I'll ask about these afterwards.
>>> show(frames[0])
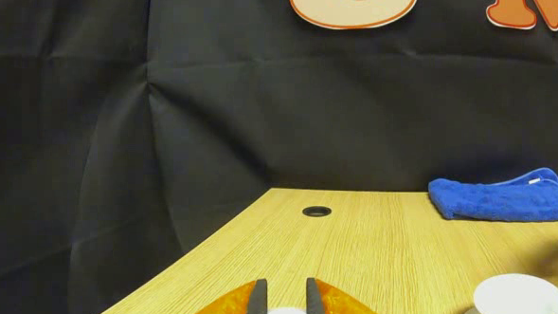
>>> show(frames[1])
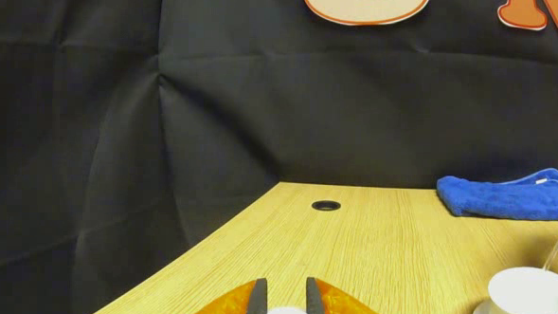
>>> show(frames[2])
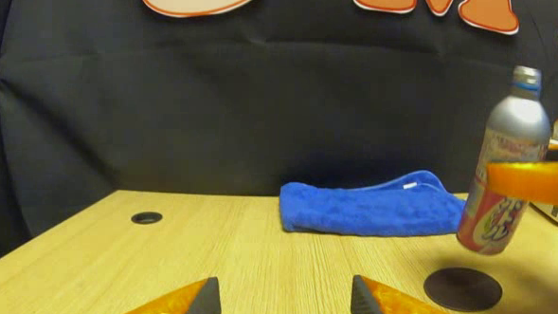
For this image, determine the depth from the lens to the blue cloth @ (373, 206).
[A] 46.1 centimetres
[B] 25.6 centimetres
A
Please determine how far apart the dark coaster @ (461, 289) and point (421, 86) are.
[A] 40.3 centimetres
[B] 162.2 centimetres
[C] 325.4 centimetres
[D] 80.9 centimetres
A
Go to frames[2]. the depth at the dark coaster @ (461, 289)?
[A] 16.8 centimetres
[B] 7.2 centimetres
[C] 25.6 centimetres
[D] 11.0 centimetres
C
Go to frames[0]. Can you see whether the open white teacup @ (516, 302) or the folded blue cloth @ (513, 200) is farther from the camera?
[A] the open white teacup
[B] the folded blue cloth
B
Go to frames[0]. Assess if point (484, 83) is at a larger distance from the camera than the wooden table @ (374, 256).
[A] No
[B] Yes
B
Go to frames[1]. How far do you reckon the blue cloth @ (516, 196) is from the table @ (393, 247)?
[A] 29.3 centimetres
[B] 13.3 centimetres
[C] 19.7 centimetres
A
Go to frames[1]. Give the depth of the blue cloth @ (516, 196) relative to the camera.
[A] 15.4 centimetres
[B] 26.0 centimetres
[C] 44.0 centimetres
C
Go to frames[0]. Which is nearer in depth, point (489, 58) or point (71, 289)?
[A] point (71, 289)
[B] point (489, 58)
A
